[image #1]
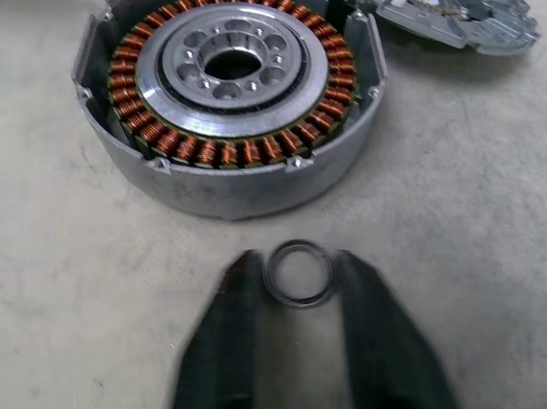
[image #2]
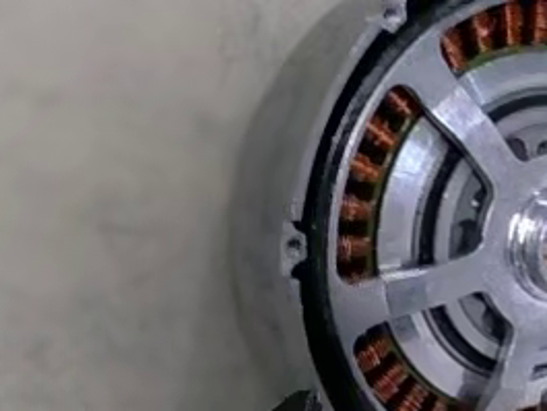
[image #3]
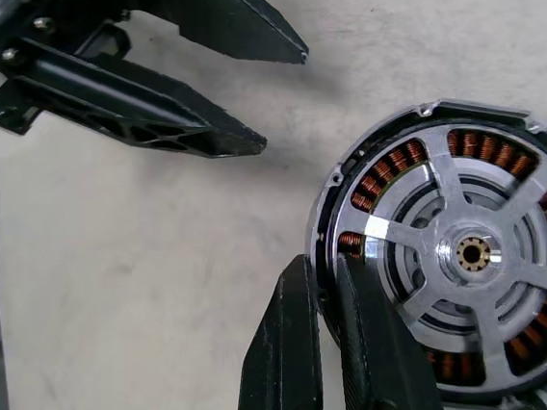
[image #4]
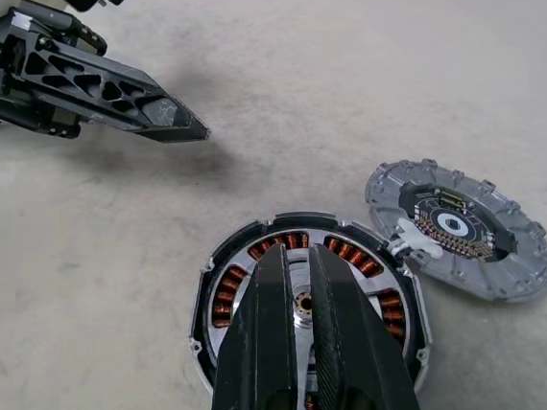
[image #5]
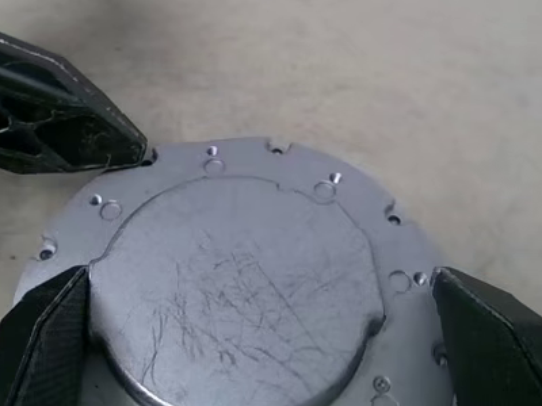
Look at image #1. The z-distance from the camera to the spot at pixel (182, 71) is 0.114 m.
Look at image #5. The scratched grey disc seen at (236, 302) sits 0.095 m from the camera.
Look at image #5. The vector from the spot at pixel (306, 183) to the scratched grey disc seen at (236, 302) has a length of 0.033 m.
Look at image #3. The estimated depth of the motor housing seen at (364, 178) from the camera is 0.103 m.
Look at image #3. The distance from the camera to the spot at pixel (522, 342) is 0.088 m.
